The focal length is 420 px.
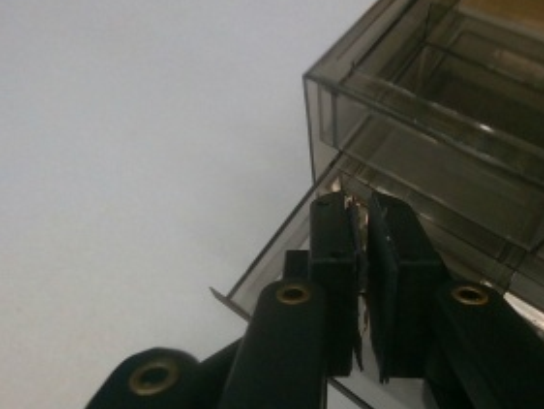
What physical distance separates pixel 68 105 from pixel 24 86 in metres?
0.040

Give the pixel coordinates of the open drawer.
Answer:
(527, 295)

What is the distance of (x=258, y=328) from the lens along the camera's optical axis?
6.4cm

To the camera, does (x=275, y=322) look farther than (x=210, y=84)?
No

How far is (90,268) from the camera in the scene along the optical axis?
221 mm

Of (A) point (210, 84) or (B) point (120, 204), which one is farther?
(A) point (210, 84)

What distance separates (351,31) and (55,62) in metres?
0.245

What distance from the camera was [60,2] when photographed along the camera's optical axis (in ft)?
1.097

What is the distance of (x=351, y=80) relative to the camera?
121 mm

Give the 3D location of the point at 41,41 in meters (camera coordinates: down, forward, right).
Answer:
(-0.115, 0.315, -0.162)

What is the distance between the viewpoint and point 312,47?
0.277 m

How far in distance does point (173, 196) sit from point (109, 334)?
0.075 metres

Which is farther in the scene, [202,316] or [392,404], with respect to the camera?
[202,316]

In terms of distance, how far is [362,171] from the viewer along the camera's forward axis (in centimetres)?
14.6

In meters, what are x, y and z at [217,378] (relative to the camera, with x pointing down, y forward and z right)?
(0.026, 0.063, -0.008)

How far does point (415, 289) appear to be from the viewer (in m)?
0.072

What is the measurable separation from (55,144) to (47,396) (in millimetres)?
143

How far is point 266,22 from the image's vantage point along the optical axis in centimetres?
29.5
